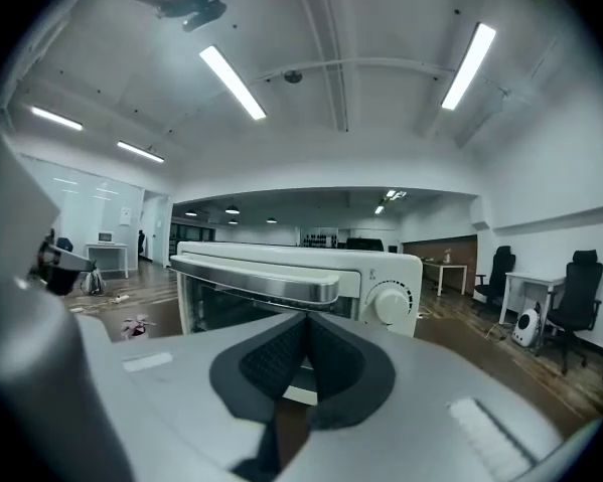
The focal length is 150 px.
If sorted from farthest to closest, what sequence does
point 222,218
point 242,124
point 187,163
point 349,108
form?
point 222,218 > point 187,163 > point 242,124 > point 349,108

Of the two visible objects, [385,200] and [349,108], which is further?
[385,200]

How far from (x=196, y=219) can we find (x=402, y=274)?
19.460ft

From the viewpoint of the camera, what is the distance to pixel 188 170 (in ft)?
11.672

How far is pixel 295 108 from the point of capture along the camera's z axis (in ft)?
6.814

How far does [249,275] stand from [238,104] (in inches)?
124.29

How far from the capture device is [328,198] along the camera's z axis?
407.6 cm

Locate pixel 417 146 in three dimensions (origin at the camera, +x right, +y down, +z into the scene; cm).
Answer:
(200.7, -165.2, 197.7)

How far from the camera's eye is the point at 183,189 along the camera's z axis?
366.2 cm

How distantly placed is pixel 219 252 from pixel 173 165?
18.249ft

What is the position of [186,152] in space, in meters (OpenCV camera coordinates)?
(-3.198, -2.427, 3.284)

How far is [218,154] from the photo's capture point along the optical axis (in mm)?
3173

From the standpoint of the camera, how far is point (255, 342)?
0.217 ft

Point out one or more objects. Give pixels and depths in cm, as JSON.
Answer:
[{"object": "knob", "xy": [392, 306], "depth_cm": 14.0}]

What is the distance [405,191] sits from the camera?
2.242 meters

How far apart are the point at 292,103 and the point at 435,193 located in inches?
114.10

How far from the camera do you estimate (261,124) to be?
2498 millimetres

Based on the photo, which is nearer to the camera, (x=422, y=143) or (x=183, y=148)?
(x=422, y=143)
